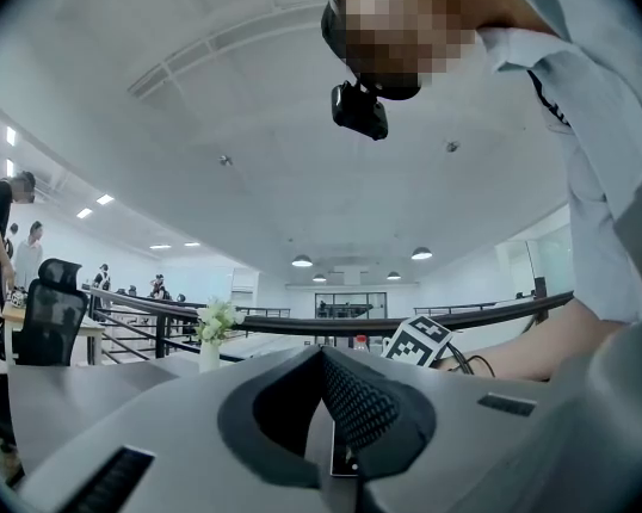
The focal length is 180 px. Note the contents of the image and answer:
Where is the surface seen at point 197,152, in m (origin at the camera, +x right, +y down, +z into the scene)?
(-2.041, -1.727, 2.389)

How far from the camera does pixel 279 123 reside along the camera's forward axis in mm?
2208

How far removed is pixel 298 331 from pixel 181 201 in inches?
114.79

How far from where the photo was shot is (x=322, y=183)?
330.9 cm

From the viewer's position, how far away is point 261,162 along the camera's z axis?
9.362ft

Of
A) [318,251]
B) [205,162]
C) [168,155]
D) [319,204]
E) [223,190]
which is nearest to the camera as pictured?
[168,155]

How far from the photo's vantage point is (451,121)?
186.3cm

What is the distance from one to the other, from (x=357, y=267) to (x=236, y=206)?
14.849 ft

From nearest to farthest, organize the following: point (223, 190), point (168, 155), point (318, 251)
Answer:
point (168, 155)
point (223, 190)
point (318, 251)

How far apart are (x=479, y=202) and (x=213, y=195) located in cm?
551.7

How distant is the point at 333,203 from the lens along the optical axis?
3830mm

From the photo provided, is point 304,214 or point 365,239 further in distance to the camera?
point 365,239

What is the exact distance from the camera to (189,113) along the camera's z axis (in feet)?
5.939

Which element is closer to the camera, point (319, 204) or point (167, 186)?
point (167, 186)

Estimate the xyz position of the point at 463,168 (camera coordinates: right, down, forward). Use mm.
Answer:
(2557, -1578, 2541)

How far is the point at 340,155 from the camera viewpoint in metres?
2.749

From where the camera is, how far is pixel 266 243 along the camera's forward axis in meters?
4.972

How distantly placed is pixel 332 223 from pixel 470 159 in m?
3.275

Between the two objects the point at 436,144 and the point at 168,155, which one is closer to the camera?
the point at 168,155

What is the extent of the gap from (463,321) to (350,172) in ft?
9.835

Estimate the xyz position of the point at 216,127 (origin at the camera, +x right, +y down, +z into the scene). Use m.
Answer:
(-1.548, -1.921, 2.109)

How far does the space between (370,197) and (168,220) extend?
3694 millimetres

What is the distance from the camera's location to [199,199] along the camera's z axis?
2.709 meters
